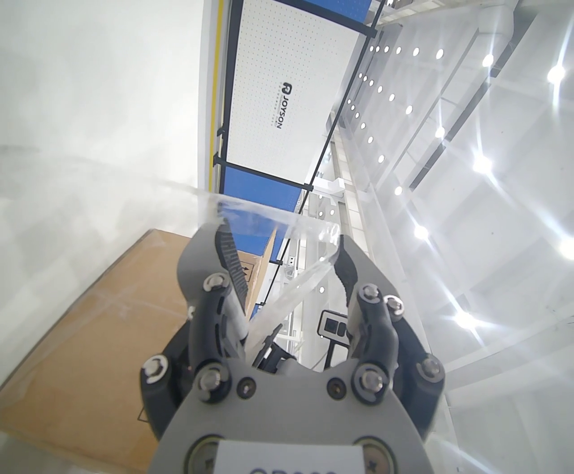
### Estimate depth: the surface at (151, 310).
About 8.1 inches from the camera.

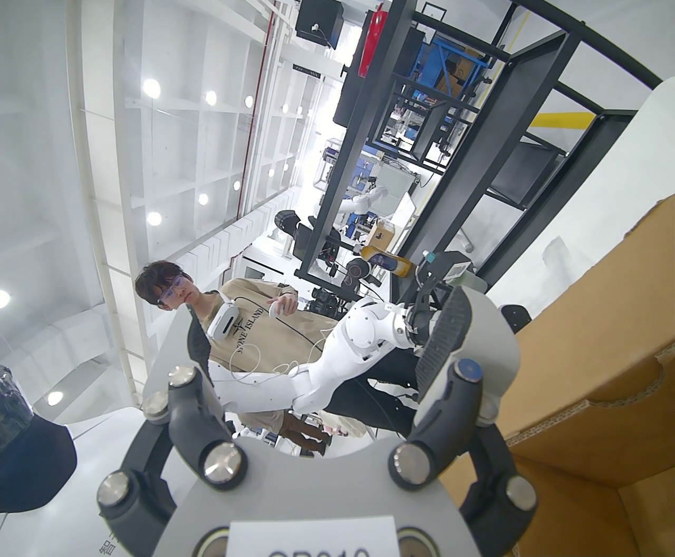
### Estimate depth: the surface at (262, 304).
About 41.7 inches from the camera.

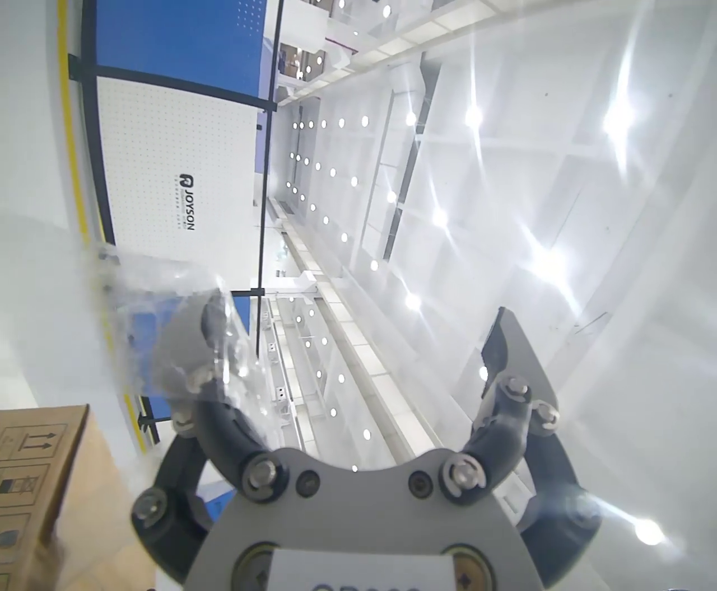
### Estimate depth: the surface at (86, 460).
About 8.5 inches from the camera.

